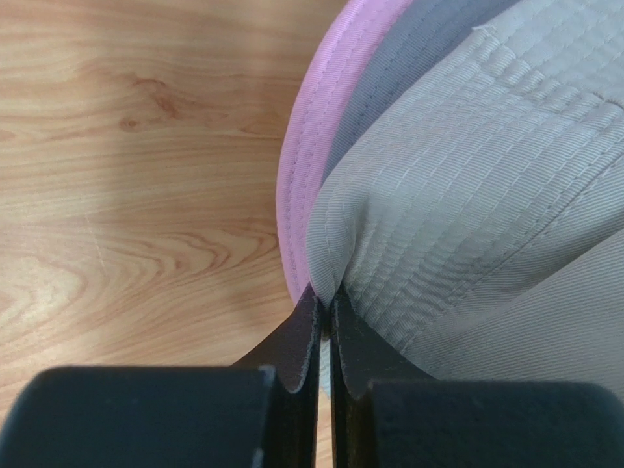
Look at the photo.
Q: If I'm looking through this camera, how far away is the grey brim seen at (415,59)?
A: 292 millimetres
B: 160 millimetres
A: B
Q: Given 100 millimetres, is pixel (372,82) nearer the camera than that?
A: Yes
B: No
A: B
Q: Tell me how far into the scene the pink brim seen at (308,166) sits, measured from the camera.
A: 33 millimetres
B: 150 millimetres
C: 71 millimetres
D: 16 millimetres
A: B
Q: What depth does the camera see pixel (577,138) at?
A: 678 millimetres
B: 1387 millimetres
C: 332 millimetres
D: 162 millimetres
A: D
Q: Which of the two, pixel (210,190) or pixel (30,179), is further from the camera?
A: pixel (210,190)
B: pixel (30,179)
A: A
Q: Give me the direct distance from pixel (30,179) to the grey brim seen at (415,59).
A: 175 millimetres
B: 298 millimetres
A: A
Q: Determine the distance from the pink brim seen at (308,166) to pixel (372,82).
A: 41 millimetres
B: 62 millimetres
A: A
